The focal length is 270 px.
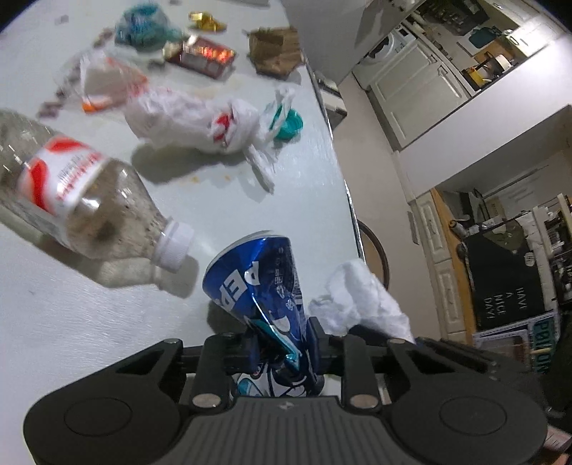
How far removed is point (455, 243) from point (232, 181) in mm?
1733

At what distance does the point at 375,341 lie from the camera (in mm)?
172

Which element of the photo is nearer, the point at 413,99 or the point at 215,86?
the point at 215,86

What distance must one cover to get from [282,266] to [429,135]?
2052 mm

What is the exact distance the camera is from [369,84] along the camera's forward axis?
2.116 meters

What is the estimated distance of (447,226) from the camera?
5.042 feet

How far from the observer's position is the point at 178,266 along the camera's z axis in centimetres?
15.2

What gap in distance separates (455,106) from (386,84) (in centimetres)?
82.5

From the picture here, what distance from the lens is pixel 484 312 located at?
1.276 metres

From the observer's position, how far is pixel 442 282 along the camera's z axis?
1.557m

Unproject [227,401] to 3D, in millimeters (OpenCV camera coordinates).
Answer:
(-15, 37, 62)

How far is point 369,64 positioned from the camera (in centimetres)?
204.2

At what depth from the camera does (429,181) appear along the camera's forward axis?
1.641 metres

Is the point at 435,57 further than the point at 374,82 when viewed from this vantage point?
No

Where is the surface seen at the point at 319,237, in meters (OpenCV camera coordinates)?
(0.035, -0.024, 0.264)

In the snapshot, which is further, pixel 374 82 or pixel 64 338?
pixel 374 82

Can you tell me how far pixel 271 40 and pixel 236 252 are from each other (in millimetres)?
368

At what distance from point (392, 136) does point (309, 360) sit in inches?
91.31

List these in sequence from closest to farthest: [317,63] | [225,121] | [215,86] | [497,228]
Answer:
[225,121]
[215,86]
[317,63]
[497,228]

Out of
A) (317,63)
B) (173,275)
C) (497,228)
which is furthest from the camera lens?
(497,228)

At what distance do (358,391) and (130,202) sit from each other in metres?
0.150

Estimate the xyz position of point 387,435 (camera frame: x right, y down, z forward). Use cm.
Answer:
(2.3, 3.8, 4.6)

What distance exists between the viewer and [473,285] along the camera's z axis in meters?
1.365
